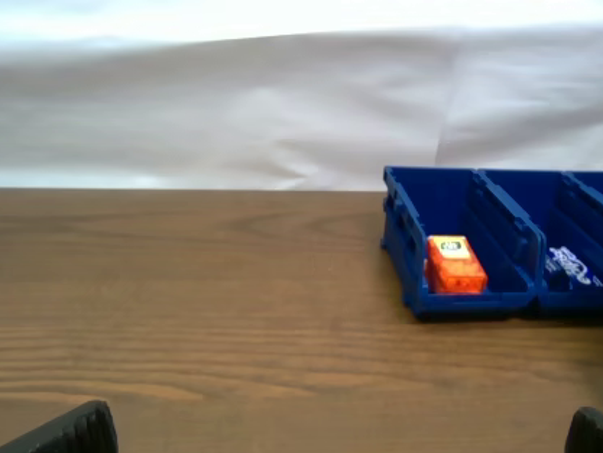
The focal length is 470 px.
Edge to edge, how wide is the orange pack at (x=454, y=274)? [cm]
Approximately 4.4 cm.
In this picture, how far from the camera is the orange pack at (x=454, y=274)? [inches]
About 15.3 in.
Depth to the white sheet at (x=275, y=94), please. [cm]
55.5 cm.
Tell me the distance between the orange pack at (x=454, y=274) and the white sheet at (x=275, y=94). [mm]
I'd say 315 mm.
